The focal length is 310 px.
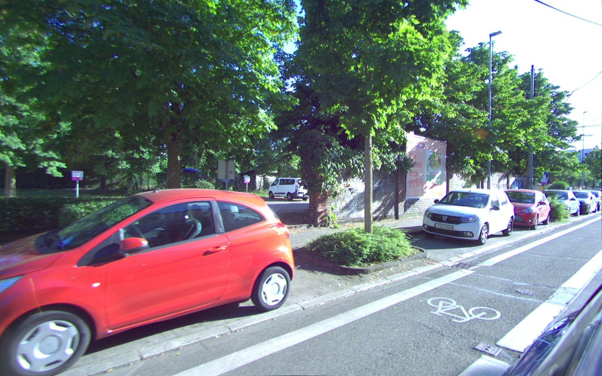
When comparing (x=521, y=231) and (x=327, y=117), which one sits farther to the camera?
(x=521, y=231)

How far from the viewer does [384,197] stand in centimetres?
1207

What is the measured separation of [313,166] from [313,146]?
1.98ft

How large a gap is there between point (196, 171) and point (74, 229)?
2631 centimetres

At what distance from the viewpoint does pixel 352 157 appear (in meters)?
10.4

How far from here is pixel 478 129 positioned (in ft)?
50.3

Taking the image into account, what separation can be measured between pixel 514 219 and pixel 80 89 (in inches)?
505

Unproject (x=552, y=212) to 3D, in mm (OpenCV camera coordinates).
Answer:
(12458, 1320, 15145)

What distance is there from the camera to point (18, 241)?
3.17 metres

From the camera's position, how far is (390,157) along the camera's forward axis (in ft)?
38.8

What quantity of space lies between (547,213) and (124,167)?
26335 millimetres

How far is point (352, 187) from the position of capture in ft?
35.7

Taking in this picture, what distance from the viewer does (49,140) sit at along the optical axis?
6.51 metres

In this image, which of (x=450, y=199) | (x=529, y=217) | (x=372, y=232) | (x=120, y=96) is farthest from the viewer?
(x=529, y=217)

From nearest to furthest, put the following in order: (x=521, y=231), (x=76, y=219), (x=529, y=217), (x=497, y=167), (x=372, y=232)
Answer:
(x=76, y=219)
(x=372, y=232)
(x=521, y=231)
(x=529, y=217)
(x=497, y=167)

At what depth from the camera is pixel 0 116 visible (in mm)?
16817

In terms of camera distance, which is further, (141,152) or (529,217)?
(529,217)

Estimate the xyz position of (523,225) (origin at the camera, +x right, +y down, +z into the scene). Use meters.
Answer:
(9.24, 1.62, 12.72)

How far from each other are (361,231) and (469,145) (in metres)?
12.2

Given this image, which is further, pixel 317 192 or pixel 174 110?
pixel 317 192

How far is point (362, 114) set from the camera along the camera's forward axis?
6.41 meters

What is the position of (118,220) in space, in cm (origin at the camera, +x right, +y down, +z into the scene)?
(-169, 33, 294)

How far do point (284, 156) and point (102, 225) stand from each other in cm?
966
